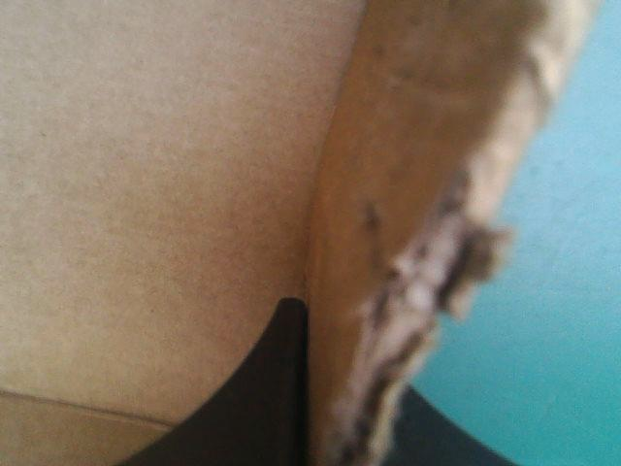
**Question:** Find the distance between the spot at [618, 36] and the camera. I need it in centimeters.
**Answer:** 13.3 centimetres.

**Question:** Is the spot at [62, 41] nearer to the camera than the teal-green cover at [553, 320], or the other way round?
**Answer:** The spot at [62, 41].

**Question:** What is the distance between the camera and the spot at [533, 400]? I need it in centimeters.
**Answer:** 16.3 centimetres.

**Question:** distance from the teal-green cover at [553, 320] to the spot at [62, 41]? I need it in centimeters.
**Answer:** 16.9 centimetres.

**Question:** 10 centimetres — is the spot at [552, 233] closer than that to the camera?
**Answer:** No.

